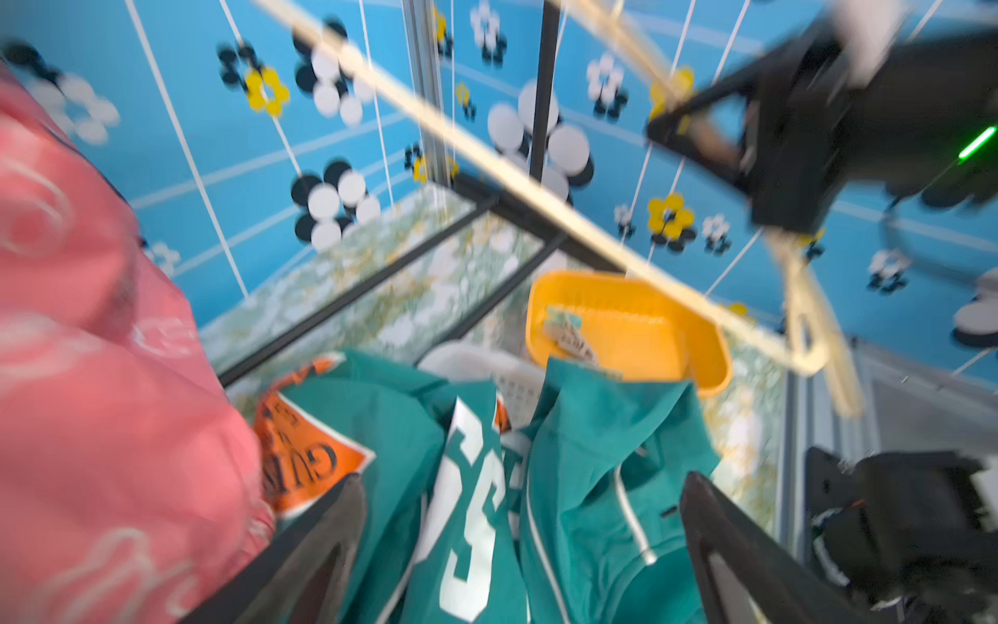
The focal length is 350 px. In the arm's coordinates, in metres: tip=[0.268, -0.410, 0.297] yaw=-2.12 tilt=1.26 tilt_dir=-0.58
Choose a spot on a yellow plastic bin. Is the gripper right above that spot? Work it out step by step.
Yellow plastic bin: pixel (649, 339)
Spot straight below the gripper: (499, 581)
Gap right in the picture ≈ 0.212 m
Gap up in the picture ≈ 0.278 m
Picture right, in the arm's axes = (cos(yaw), sin(yaw)) = (cos(-2.12), sin(-2.12)) = (-0.522, -0.853)
Picture up, in the arm's axes = (-sin(yaw), cos(yaw)) = (0.853, -0.522)
Move = gap right × picture right + gap up × picture up = 0.212 × (-0.522, -0.853) + 0.278 × (0.853, -0.522) = (0.126, -0.326) m
Goal = tip + move = (0.268, -0.410) + (0.126, -0.326) = (0.394, -0.736) m
Length of the move = √(0.126² + (-0.326)²) = 0.350 m
Lined up (within 0.02 m)? 0.350 ≥ 0.02, so no
